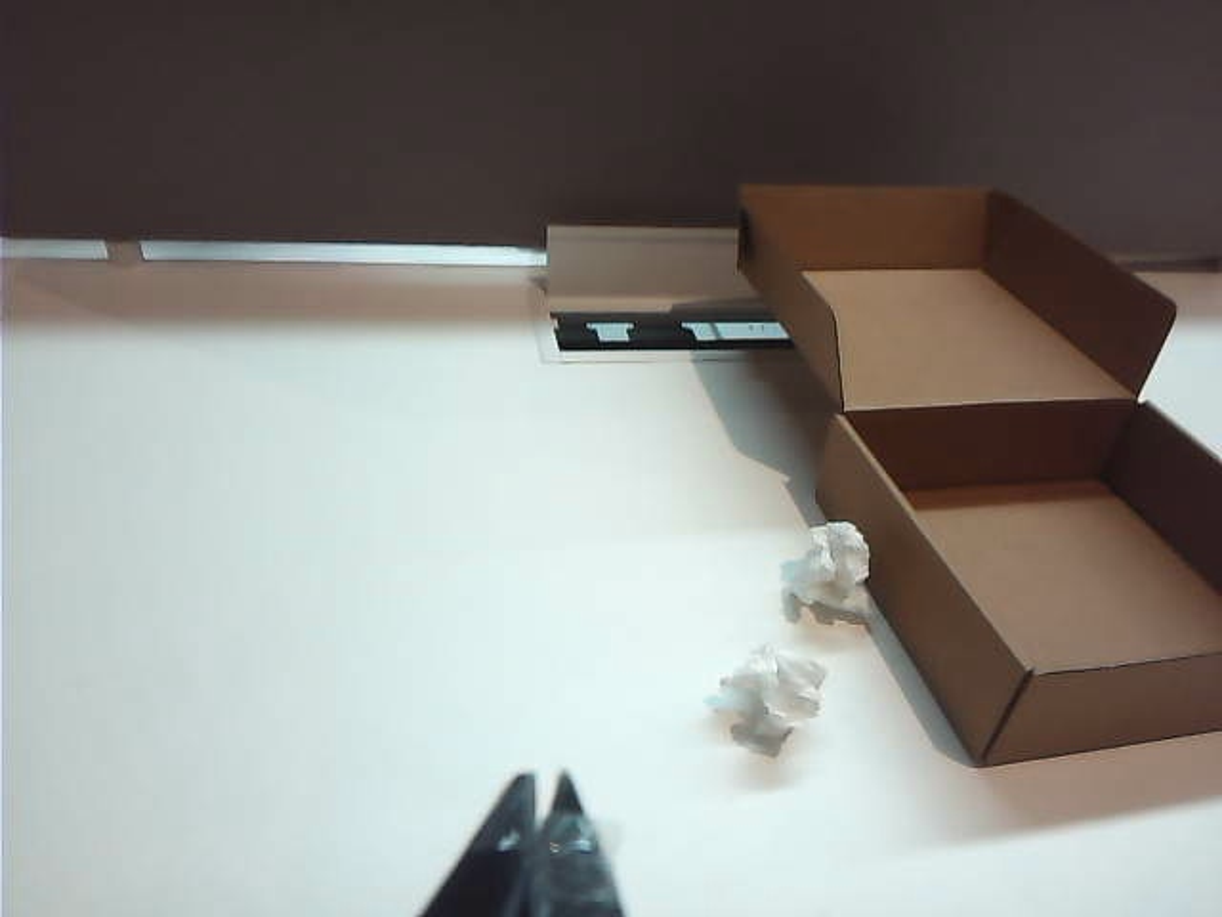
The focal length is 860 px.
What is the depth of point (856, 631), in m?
0.432
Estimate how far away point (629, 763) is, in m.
0.360
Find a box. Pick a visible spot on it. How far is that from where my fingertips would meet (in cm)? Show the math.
Where the fingertips would meet: at (542, 808), depth ≈ 9.5 cm
Box: at (1037, 514), depth ≈ 51.8 cm
Ahead = object depth − fingertip depth = 51.8 − 9.5 = 42.3 cm
Right of the fingertips ≈ 25.3 cm
Down from the fingertips ≈ -0.6 cm
Total distance = √(ahead² + right² + down²) = √(42.3² + 25.3² + (-0.6)²) = 49.3 cm
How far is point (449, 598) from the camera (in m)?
0.422
